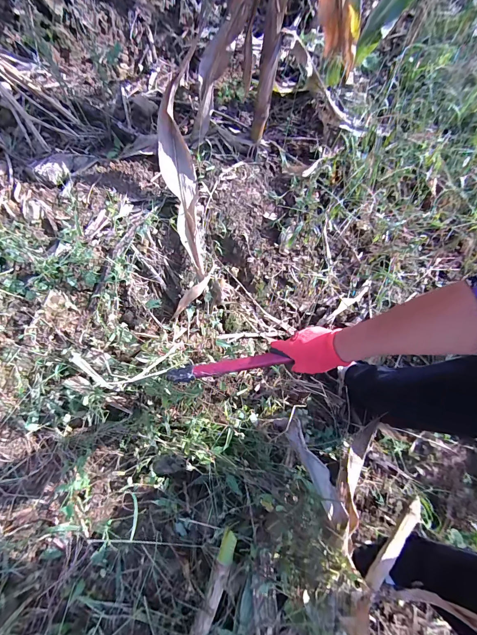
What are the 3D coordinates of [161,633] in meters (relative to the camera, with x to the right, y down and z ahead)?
(-0.163, 0.650, 0.581)

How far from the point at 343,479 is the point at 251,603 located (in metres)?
0.34

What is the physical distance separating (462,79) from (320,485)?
121.2 cm

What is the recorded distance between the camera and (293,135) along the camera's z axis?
1013mm

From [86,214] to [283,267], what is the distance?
592mm

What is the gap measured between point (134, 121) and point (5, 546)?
1.22m

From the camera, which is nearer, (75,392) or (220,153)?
(75,392)

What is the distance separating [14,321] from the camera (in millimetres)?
654

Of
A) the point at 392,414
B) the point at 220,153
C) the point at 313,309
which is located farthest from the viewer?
the point at 313,309

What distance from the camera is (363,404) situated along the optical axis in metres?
0.82

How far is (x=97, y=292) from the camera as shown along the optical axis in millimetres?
709

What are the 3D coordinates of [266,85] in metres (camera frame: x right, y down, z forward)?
(0.062, -0.599, 0.778)

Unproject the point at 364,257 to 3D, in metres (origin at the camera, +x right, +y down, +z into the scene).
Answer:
(0.406, -0.201, 1.049)

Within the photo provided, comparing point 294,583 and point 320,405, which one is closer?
point 294,583

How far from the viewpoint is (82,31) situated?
35.30 inches

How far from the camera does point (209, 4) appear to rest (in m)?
1.09

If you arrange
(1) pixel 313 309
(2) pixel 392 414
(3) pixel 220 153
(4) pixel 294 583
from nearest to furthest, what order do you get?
(4) pixel 294 583, (2) pixel 392 414, (3) pixel 220 153, (1) pixel 313 309

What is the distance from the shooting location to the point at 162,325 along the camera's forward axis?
73.8 centimetres

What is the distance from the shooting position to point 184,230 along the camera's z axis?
75.8 cm

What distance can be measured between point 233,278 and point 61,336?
1.651ft

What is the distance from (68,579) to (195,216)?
0.94 meters

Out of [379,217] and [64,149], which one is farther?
[379,217]

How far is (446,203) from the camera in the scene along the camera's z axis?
3.517 feet
